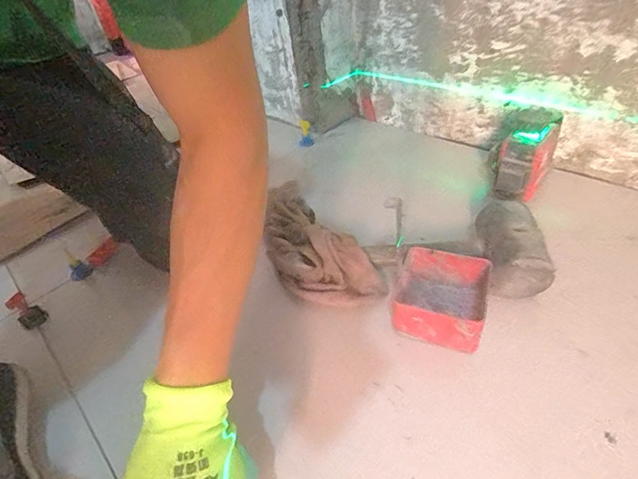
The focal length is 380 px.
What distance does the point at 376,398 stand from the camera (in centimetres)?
41.1

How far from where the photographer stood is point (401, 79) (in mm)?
795

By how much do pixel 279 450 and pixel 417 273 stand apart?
276 mm

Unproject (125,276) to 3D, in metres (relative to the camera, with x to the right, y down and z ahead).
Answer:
(-0.340, 0.065, 0.661)

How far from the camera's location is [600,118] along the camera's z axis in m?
0.612

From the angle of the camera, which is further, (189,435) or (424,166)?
(424,166)

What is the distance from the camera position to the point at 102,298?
0.640 metres

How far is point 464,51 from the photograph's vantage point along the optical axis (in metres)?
0.668

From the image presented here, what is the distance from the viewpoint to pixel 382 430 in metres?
0.385

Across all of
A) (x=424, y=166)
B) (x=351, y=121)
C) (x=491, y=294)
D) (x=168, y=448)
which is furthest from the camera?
(x=351, y=121)

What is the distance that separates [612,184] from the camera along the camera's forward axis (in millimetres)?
635

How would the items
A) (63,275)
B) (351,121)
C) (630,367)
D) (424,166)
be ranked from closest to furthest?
(630,367) < (63,275) < (424,166) < (351,121)

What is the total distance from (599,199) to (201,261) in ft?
2.214

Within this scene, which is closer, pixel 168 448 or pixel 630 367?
pixel 168 448

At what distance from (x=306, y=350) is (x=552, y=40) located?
590 mm

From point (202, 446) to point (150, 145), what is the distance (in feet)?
1.156

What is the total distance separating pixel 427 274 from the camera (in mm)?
510

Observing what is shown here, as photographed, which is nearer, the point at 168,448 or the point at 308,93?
the point at 168,448

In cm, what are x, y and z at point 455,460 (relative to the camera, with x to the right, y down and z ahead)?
(12.9, 20.9, 36.1)

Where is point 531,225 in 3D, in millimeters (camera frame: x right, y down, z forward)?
(262, -17, 469)

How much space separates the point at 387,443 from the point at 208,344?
0.212 m

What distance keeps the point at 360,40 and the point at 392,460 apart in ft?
2.533

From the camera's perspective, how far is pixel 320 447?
0.380 meters
